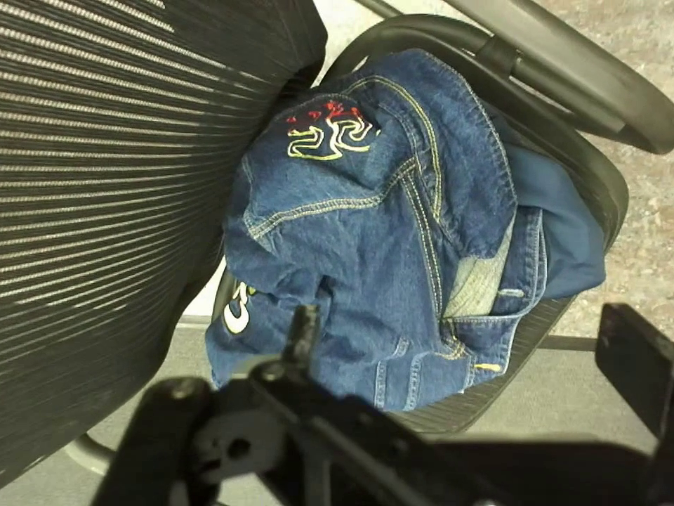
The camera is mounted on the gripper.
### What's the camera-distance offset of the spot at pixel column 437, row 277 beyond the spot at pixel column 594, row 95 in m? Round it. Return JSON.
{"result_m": 0.06}

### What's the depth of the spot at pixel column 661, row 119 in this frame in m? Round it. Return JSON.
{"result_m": 0.39}

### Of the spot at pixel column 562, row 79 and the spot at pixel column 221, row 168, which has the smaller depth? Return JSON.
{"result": "spot at pixel column 562, row 79"}

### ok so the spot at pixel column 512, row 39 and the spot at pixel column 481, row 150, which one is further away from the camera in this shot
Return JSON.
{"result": "spot at pixel column 481, row 150"}

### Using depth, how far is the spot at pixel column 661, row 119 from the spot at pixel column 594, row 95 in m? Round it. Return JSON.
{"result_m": 0.06}

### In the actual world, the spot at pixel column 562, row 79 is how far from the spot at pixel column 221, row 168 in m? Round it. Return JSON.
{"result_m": 0.31}

